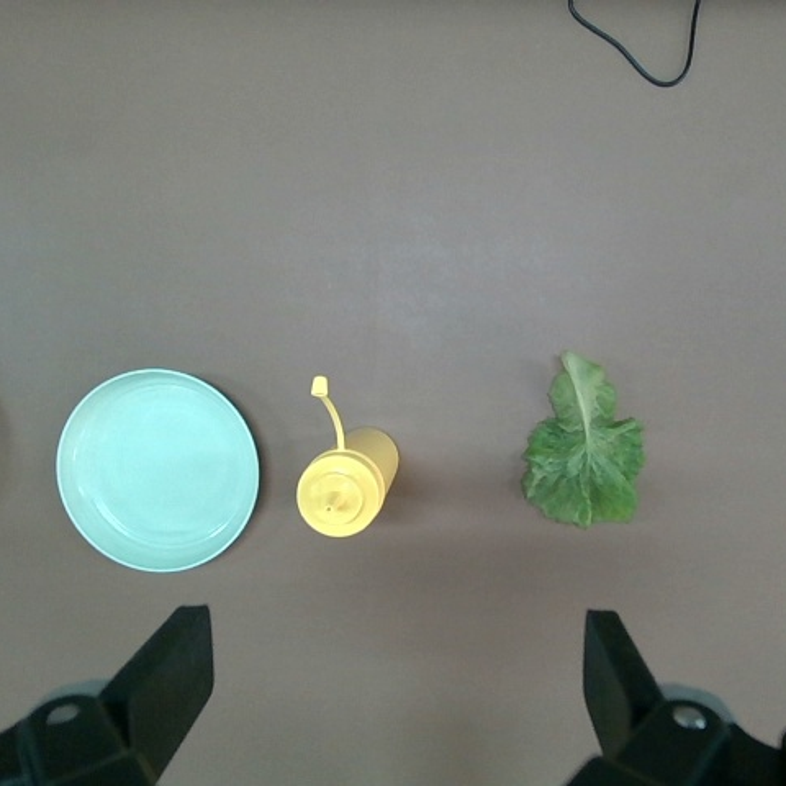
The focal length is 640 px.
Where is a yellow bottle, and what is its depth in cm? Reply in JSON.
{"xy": [341, 490], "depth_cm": 45.2}
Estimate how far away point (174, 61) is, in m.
0.606
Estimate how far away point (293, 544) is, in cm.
63.5
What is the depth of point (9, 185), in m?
0.617
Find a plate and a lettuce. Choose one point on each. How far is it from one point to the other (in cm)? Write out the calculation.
Plate: pixel (156, 454), depth ≈ 62.5 cm
Lettuce: pixel (585, 457), depth ≈ 60.7 cm
Difference in the image plane ≈ 42.0 cm
Depth difference = 62.5 - 60.7 = 1.8 cm
Distance = √(difference in the image plane² + depth difference²) = √(42.0² + 1.8²) = 42.0 cm
